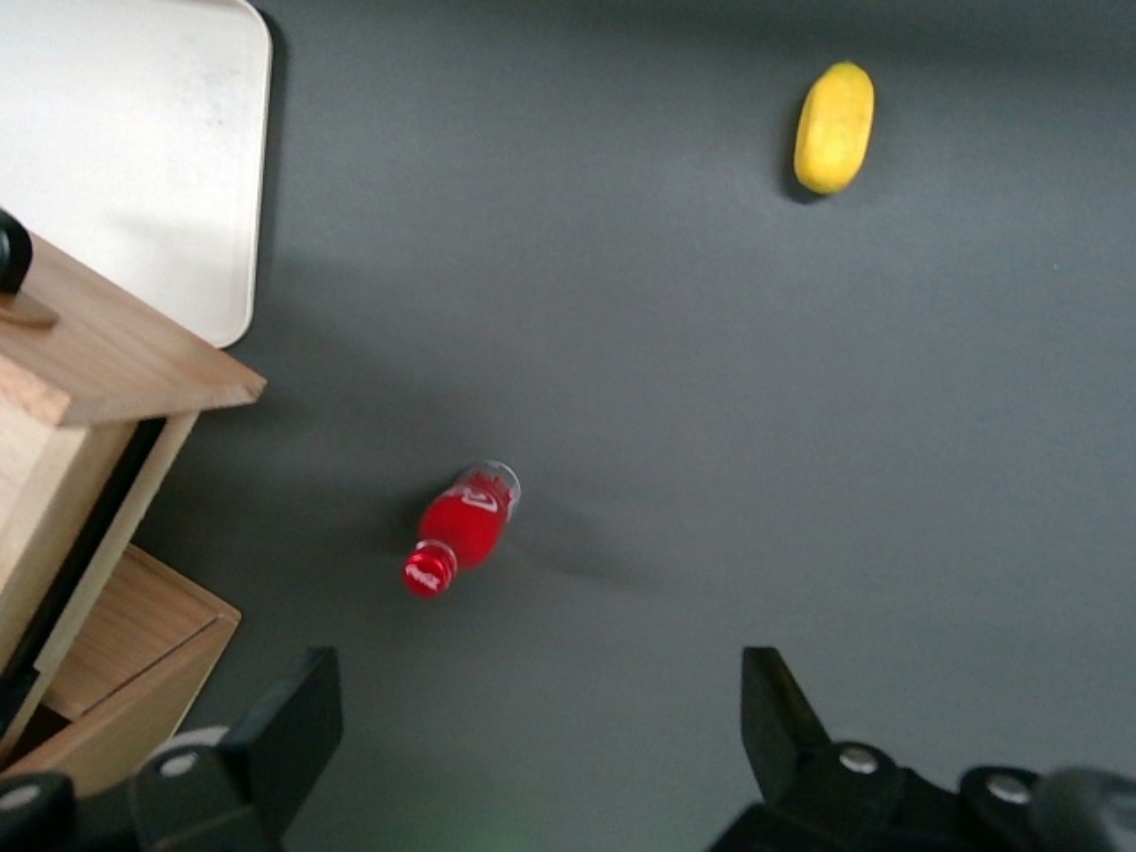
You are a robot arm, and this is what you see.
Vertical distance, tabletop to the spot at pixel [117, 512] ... 8.7 inches.
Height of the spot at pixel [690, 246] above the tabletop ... 0.0 inches.
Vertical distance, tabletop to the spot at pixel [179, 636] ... 2.2 inches.
